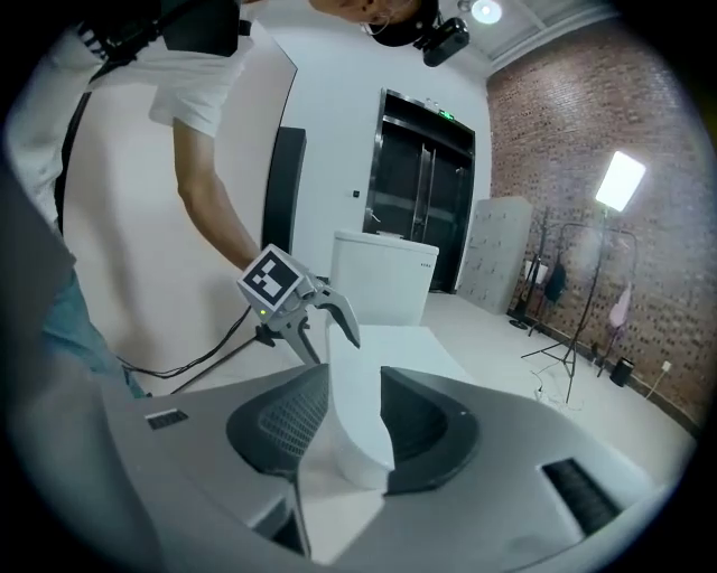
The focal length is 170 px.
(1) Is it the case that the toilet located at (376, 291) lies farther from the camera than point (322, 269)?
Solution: Nope.
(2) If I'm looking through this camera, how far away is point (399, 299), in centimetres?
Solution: 55.7 centimetres.
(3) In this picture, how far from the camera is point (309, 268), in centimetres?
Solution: 234.7 centimetres.
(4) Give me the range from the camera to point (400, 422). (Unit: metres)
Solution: 0.080 metres.
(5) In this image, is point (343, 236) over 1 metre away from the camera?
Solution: Nope.
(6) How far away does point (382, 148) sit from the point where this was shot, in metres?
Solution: 2.143 metres.
